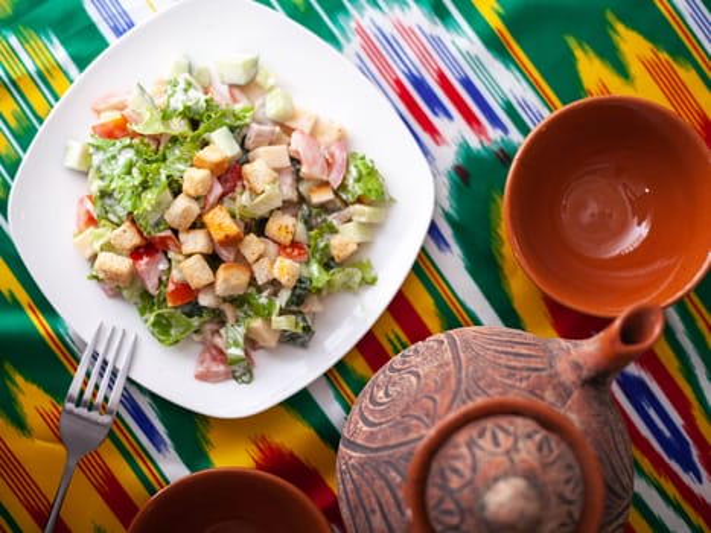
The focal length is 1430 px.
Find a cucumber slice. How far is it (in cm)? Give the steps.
Pixel: (238, 69)
Endpoints: (218, 73), (258, 63)
Apparent size = √((258 - 218)² + (73 - 63)²) = 41 px
Physical size ≈ 2.3 cm
Distance = focal length · physical size / apparent size = 1430 · 2.3 / 41 = 80.2 cm
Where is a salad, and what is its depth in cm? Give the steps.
Pixel: (223, 210)
Endpoints: (98, 101), (323, 296)
Apparent size = √((323 - 98)² + (296 - 101)²) = 298 px
Physical size ≈ 16.5 cm
Distance = focal length · physical size / apparent size = 1430 · 16.5 / 298 = 79.2 cm
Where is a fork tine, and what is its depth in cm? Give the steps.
Pixel: (108, 369)
Endpoints: (96, 410), (121, 329)
Apparent size = √((121 - 96)² + (410 - 329)²) = 85 px
Physical size ≈ 4.7 cm
Distance = focal length · physical size / apparent size = 1430 · 4.7 / 85 = 79.1 cm
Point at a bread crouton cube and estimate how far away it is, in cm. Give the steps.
Pixel: (273, 156)
Endpoints: (250, 153), (290, 159)
Apparent size = √((290 - 250)² + (159 - 153)²) = 40 px
Physical size ≈ 2.2 cm
Distance = focal length · physical size / apparent size = 1430 · 2.2 / 40 = 78.7 cm
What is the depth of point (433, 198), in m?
0.808
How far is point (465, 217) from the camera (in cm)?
82.5
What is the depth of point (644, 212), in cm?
81.1
